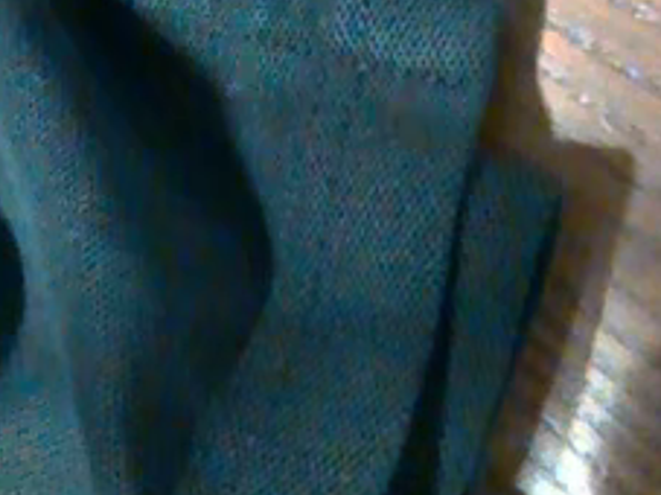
[request] what is distance of the surface at column 368, row 476 to the camera
a) 41.8 centimeters b) 20.7 centimeters c) 5.1 centimeters d) 10.2 centimeters
[reply] d
[request] How much distance separates the camera from the surface at column 449, row 170?
a) 11.0 centimeters b) 37.0 centimeters c) 24.7 centimeters d) 16.5 centimeters
[reply] a
[request] What's the range from the camera to the surface at column 598, row 339?
a) 6.6 centimeters b) 11.7 centimeters c) 20.7 centimeters d) 36.6 centimeters
[reply] b
[request] camera to the surface at column 513, row 71 distance pls
a) 63.1 centimeters b) 11.8 centimeters c) 20.6 centimeters d) 36.1 centimeters
[reply] b
